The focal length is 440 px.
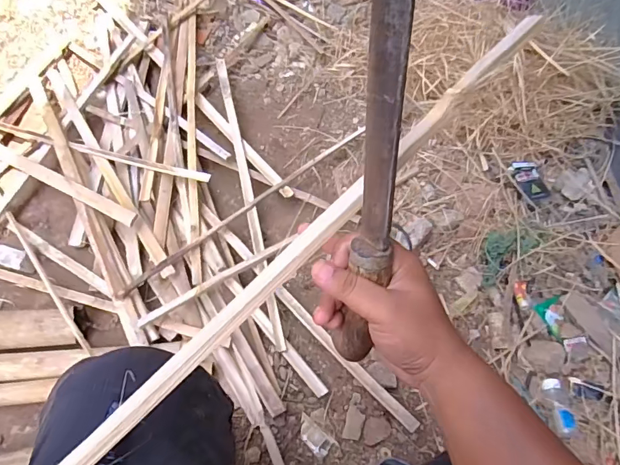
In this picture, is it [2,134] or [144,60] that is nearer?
[2,134]

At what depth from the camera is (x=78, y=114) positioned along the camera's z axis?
1.056 meters

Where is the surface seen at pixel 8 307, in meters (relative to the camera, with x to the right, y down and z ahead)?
(-0.598, 0.150, 0.855)

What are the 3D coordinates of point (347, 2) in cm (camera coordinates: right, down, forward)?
(11.9, -72.9, 141.5)

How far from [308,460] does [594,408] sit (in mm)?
517

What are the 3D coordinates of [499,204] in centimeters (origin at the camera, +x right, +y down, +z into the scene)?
(41.8, -6.1, 97.2)

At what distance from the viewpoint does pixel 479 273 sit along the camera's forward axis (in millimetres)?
922

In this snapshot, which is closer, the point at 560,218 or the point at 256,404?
the point at 256,404

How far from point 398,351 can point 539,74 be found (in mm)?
968

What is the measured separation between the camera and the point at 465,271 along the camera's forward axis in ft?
3.087

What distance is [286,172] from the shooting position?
42.56 inches

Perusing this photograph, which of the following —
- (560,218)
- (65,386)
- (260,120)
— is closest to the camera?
(65,386)

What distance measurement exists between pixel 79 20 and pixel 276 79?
640 millimetres

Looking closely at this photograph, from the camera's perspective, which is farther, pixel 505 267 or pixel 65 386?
pixel 505 267

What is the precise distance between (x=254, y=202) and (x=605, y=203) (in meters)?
0.805

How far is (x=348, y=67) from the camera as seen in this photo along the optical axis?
1.244 metres

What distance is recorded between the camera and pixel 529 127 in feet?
3.415

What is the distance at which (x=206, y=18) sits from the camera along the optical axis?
4.379ft

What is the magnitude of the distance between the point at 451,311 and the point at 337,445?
0.350 meters

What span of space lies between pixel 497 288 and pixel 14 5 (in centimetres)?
158.0

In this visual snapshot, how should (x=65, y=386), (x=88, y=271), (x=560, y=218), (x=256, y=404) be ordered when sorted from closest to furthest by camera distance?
(x=65, y=386)
(x=256, y=404)
(x=88, y=271)
(x=560, y=218)

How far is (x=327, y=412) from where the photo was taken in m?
0.769

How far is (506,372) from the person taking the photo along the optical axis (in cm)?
79.2
